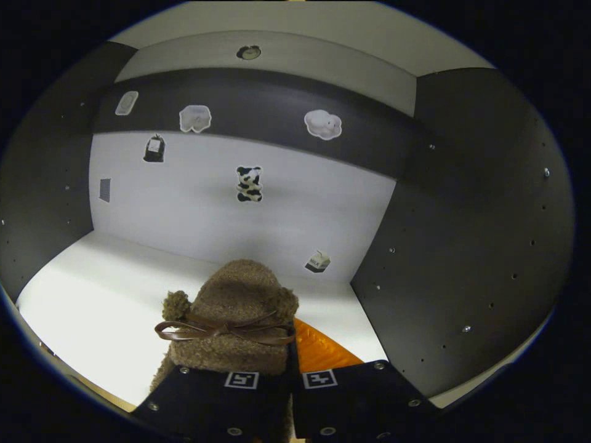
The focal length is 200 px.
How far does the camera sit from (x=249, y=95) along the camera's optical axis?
188 millimetres

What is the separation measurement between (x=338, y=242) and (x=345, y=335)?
152 mm

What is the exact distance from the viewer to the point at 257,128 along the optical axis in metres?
0.209

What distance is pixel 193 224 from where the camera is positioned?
24.8 cm

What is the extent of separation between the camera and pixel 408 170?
231 millimetres

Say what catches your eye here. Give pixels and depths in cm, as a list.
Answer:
- brown fuzzy shoe (234,307): 11.4 cm

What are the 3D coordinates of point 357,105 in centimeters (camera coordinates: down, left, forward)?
(-17.3, -8.5, 20.7)

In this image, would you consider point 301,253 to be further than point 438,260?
Yes

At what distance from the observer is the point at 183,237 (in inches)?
9.99

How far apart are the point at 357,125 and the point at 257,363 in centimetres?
28.4

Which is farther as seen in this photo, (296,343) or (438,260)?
(438,260)

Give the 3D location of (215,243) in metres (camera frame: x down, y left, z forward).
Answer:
(0.036, 0.115, 0.264)

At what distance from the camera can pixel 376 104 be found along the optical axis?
207 millimetres

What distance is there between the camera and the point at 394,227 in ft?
0.807

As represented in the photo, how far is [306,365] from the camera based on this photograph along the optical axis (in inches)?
2.99

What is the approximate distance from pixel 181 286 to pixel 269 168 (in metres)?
0.207

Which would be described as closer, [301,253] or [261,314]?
[261,314]

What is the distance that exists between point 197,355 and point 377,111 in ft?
1.080
